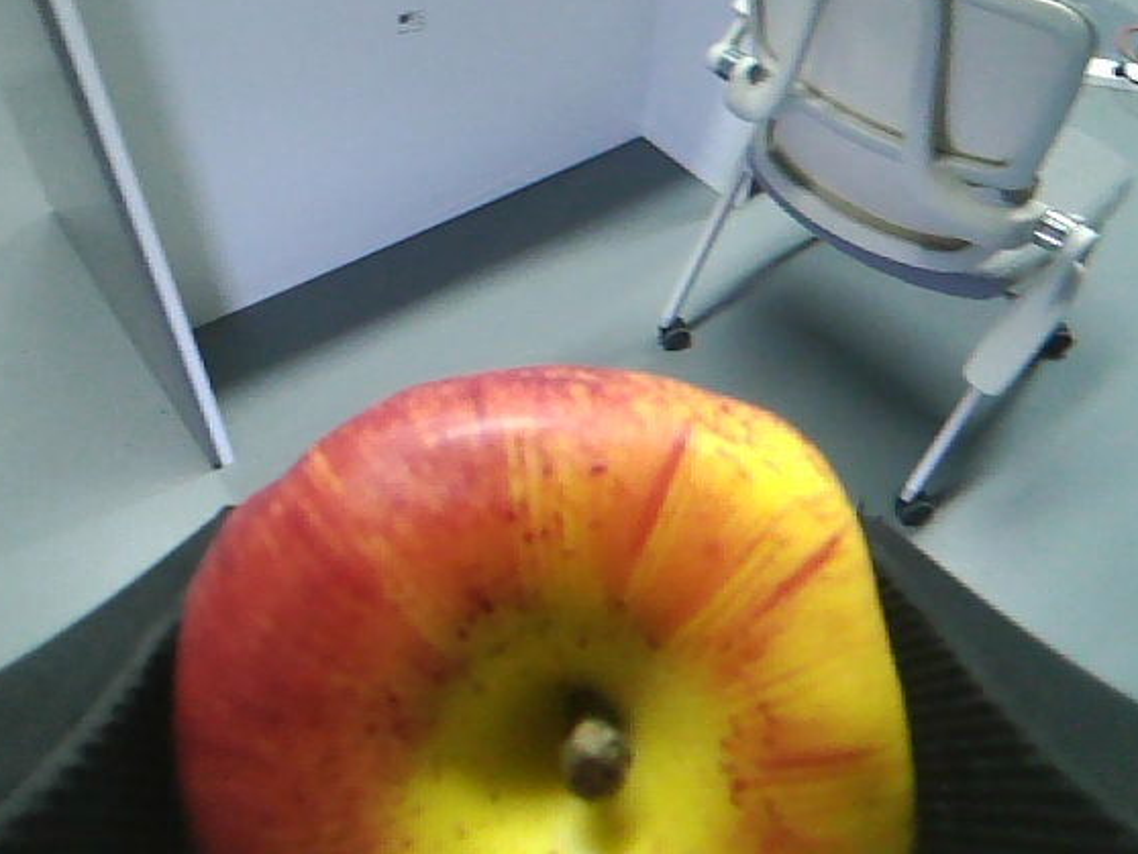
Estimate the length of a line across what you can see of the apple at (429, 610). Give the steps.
Real span ≈ 6.2 cm
Opposite edges: (184, 610), (880, 610)
Span in the image = 880 - 184 = 696 px
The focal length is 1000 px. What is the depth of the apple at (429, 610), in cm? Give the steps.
Distance = focal length * real span / span in the image = 1000 * 6.2 / 696 = 8.9 cm
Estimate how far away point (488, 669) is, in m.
0.09
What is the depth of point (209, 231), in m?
1.72
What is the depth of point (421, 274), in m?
1.93
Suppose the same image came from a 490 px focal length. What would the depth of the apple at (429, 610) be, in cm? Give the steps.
Distance = focal length * real span / span in the image = 490 * 6.2 / 696 = 4.4 cm
